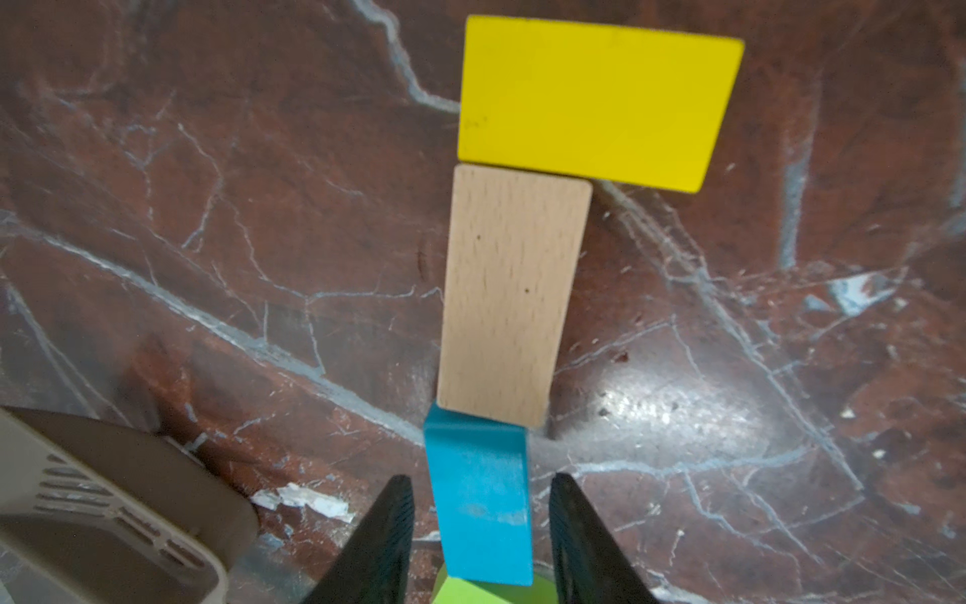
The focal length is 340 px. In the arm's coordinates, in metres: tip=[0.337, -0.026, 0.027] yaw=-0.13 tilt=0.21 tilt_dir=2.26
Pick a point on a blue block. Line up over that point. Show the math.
Blue block: pixel (478, 497)
Spot straight below the gripper: (483, 484)
Gap right in the picture ≈ -0.001 m
Gap up in the picture ≈ -0.005 m
Picture right, in the arm's axes = (cos(yaw), sin(yaw)) = (cos(-0.13), sin(-0.13)) = (0.992, -0.130)
Picture up, in the arm's axes = (-sin(yaw), cos(yaw)) = (0.130, 0.992)
Move = gap right × picture right + gap up × picture up = -0.001 × (0.992, -0.130) + (-0.005) × (0.130, 0.992) = (-0.002, -0.005) m
New position = tip + move = (0.337, -0.026) + (-0.002, -0.005) = (0.335, -0.031) m
Length of the move = √((-0.002)² + (-0.005)²) = 0.005 m
Lined up to begin with (within 0.02 m)? 0.005 < 0.02, so yes
